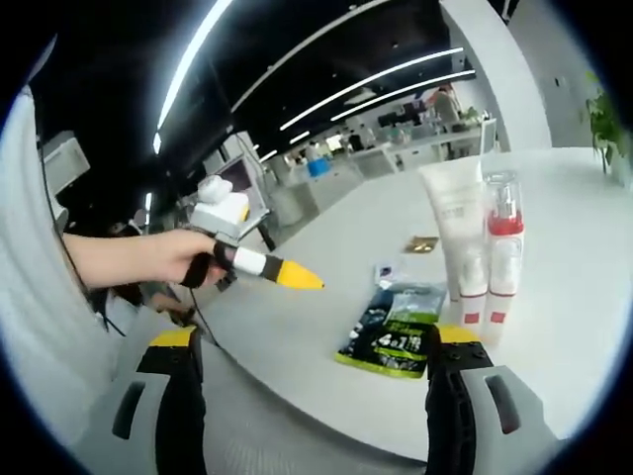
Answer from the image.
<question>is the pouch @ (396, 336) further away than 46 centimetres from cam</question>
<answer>no</answer>
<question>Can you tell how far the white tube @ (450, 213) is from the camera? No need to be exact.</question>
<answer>It's 16 centimetres away.</answer>
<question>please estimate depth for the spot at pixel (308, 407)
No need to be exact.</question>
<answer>Approximately 18 centimetres.</answer>
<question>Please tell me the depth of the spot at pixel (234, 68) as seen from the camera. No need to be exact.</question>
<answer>It's about 218 centimetres away.</answer>
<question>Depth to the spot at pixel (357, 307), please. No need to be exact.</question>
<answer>It's about 32 centimetres away.</answer>
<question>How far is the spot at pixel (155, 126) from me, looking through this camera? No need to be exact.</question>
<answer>The spot at pixel (155, 126) sits about 209 centimetres away.</answer>
